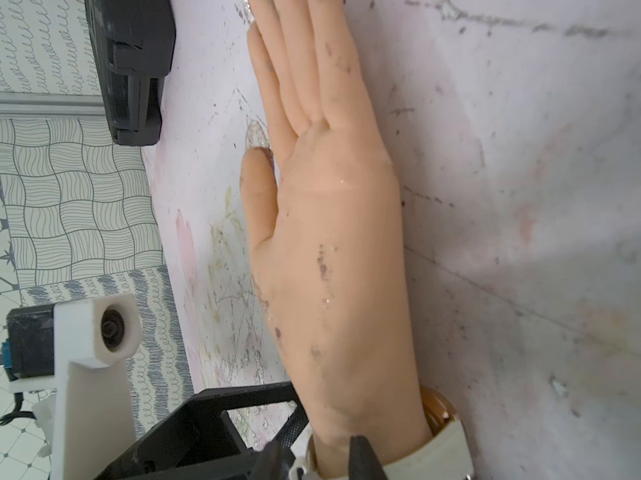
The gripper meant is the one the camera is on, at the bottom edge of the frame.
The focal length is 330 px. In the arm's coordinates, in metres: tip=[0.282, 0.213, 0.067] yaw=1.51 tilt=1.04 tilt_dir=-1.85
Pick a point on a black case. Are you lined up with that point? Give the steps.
Black case: at (130, 18)
Spot straight below the gripper: (430, 400)
Gap right in the image ≈ -0.327 m
Gap up in the image ≈ 0.200 m
Image right, in the arm's axes = (cos(yaw), sin(yaw)) = (cos(1.51), sin(1.51)) = (0.061, 0.998)
Image up, in the arm's axes = (-sin(yaw), cos(yaw)) = (-0.998, 0.061)
Move = gap right × image right + gap up × image up = -0.327 × (0.061, 0.998) + 0.200 × (-0.998, 0.061) = (-0.220, -0.314) m
Goal = tip + move = (0.282, 0.213) + (-0.220, -0.314) = (0.062, -0.101) m
Distance to move = √((-0.220)² + (-0.314)²) = 0.383 m
Lined up (within 0.02 m)? 0.383 ≥ 0.02, so no
